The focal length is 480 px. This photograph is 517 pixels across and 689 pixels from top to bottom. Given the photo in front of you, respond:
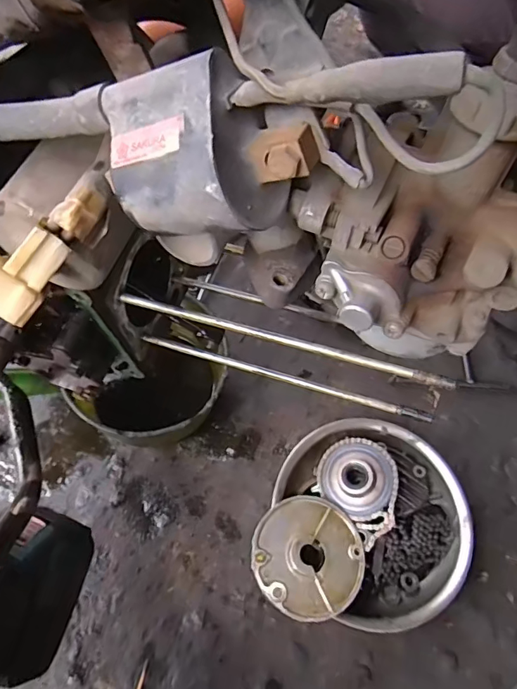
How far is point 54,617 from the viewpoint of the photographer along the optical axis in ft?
1.184

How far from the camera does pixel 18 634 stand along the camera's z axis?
0.336 m

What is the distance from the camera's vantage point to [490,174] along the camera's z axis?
0.441 feet

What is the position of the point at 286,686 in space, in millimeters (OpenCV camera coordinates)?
(27, 336, 469)

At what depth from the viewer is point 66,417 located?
0.573 meters

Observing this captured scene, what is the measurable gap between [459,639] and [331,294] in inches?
20.08

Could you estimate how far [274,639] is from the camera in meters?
0.486

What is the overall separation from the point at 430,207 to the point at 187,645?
48.9 cm

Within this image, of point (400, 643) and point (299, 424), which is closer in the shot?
point (400, 643)

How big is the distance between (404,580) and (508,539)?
144 millimetres

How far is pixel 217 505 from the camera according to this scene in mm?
540

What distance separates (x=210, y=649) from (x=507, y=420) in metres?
0.444

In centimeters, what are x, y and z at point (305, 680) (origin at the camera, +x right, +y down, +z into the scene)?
(4.7, 33.2, 47.3)

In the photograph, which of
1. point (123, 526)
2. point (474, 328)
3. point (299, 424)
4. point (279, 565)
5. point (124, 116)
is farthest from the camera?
point (299, 424)

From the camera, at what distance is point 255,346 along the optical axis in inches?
25.23

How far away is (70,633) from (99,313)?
0.378 m

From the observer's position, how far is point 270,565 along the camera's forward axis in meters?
0.472

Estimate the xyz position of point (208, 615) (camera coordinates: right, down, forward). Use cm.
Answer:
(-5.1, 27.6, 48.8)

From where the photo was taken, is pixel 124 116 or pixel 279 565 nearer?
pixel 124 116

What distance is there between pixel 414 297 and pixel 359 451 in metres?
0.414

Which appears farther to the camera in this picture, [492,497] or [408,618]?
[492,497]

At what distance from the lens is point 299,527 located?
19.52 inches

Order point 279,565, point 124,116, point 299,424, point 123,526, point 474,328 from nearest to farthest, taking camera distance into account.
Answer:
point 124,116 < point 474,328 < point 279,565 < point 123,526 < point 299,424
